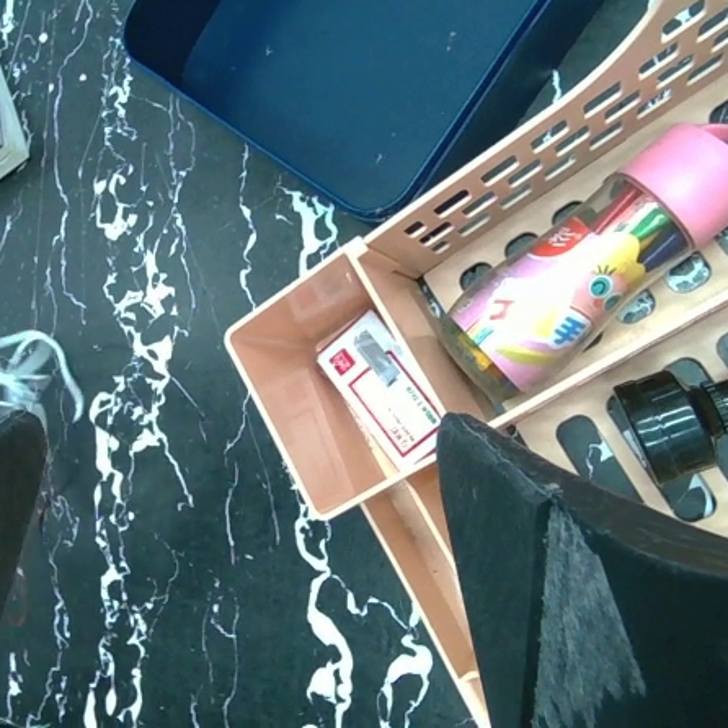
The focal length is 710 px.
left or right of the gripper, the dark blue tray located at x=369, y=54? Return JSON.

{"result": "right"}

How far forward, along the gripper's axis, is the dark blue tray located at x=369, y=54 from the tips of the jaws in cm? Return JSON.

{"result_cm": 25.7}

